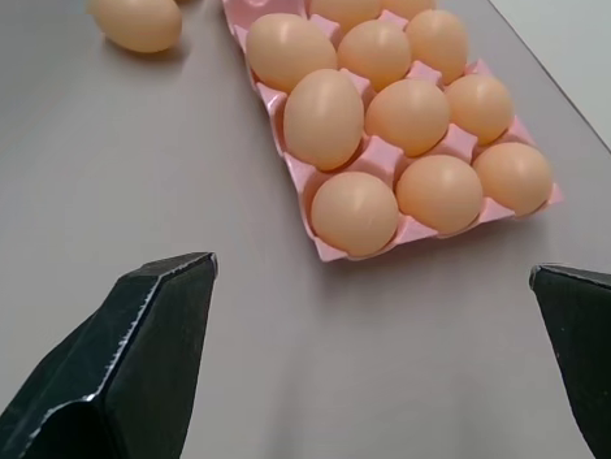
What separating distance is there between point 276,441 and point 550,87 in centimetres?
29.7

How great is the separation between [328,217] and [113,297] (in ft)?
0.528

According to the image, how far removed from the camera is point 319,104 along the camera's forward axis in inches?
9.57

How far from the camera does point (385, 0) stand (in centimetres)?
31.6

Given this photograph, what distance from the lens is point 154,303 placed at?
70 mm

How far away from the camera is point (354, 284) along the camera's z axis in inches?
9.59

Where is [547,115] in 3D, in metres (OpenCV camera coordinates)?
(0.161, -0.076, 0.333)

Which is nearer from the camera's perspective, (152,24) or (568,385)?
(568,385)

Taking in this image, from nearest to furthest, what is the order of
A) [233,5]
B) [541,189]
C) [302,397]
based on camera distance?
1. [302,397]
2. [541,189]
3. [233,5]

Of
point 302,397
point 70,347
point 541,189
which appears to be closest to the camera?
point 70,347

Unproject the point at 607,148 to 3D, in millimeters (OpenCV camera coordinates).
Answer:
(197, -53, 323)

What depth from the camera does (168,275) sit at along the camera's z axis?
78mm

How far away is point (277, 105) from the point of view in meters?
0.259

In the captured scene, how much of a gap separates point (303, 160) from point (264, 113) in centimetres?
6.8

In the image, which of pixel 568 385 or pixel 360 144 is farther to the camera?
pixel 360 144

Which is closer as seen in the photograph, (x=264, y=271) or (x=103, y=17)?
(x=264, y=271)

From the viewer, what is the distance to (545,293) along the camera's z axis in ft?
0.313

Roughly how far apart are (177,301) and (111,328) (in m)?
0.014

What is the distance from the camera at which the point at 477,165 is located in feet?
0.852

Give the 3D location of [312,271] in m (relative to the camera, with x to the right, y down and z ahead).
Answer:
(0.004, 0.020, 0.245)

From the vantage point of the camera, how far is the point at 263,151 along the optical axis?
11.18 inches

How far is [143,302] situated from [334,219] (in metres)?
0.159

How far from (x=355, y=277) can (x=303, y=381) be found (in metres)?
0.058
